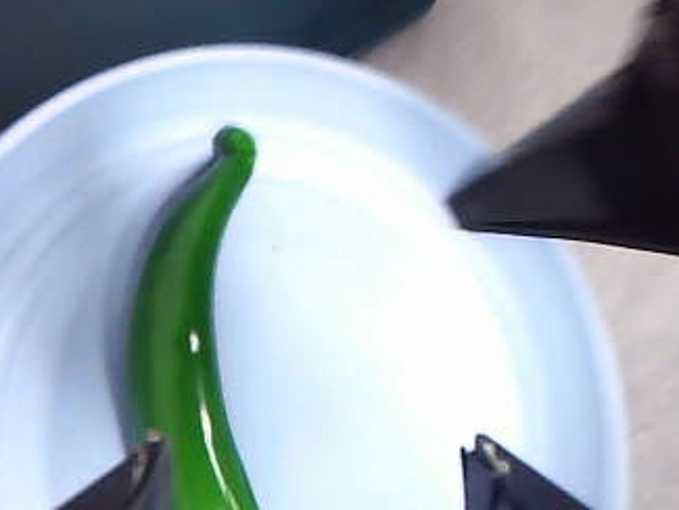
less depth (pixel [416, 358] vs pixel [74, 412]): pixel [74, 412]
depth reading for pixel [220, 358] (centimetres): 29
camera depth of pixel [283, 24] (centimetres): 39
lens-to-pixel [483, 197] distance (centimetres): 27
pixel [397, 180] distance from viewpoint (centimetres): 35
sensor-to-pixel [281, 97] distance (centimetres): 32
